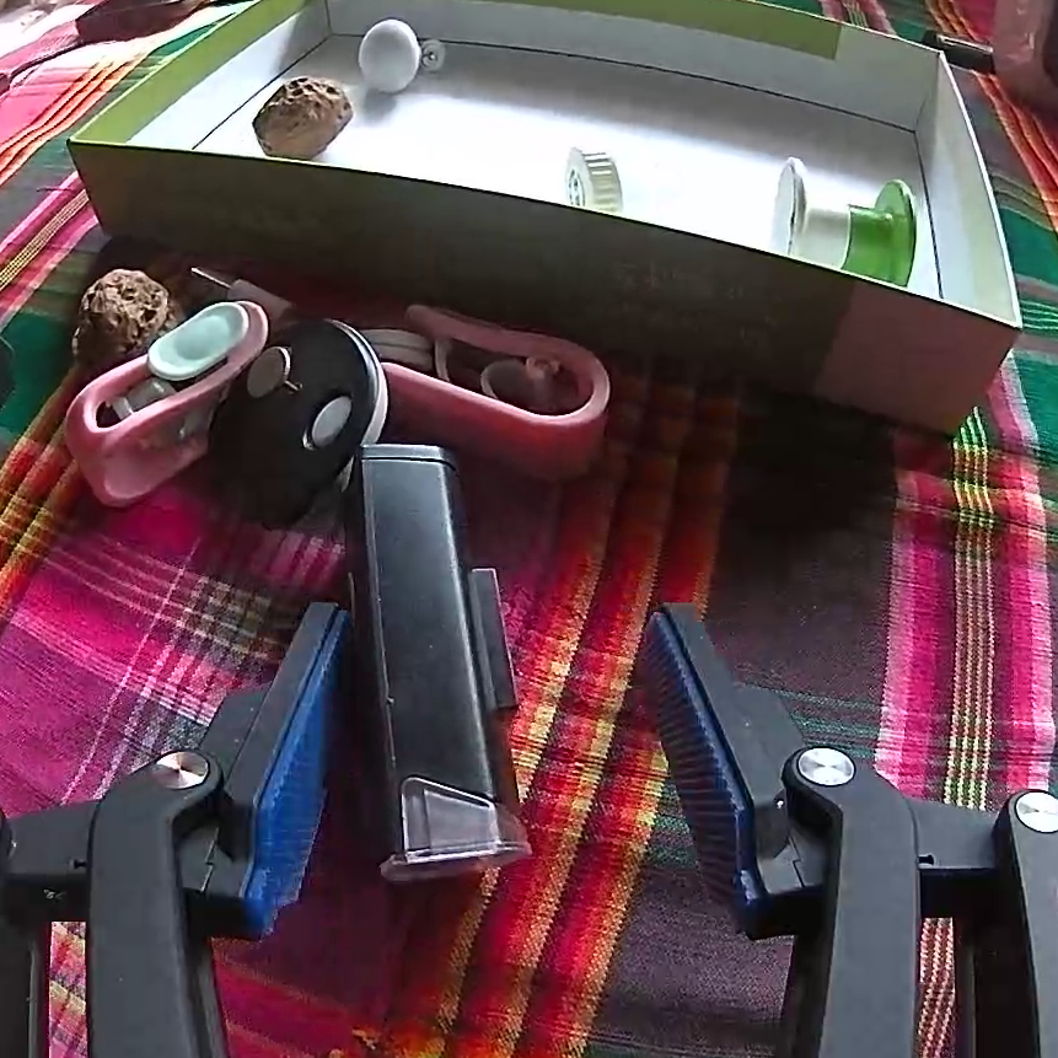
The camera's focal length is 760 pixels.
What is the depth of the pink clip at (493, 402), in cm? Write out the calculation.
Real size ≈ 2.6 cm
Endpoints: (477, 453), (516, 331)
Apparent size = √((516 − 477)² + (453 − 331)²) = 128 px
Distance = focal length × real size / apparent size = 760 × 2.6 / 128 = 15.4 cm
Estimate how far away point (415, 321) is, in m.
0.157
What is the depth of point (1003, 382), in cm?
16.1
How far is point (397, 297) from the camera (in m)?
0.180
